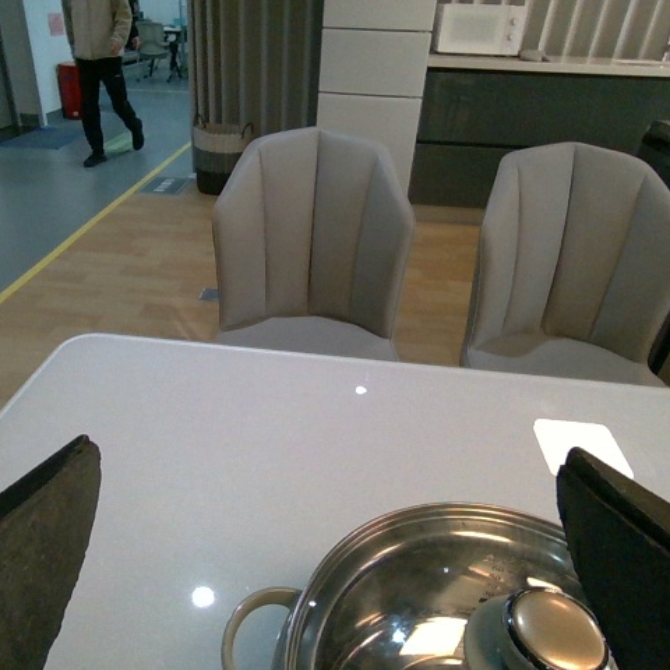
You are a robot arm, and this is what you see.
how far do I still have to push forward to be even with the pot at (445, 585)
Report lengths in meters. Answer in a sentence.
The along-axis distance from the fingertips to the pot at (445, 585) works out to 0.166 meters.
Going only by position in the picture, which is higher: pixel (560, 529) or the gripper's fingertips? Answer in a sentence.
The gripper's fingertips are higher in the picture.
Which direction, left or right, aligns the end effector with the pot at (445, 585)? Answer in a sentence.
The pot at (445, 585) is positioned to the gripper's right.
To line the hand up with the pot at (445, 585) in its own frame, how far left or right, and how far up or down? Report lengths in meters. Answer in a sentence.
To line the gripper up with the pot at (445, 585) in its own frame, it should move 0.108 meters right and 0.262 meters down.
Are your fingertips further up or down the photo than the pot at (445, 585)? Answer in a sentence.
The fingertips are further up in the photo.
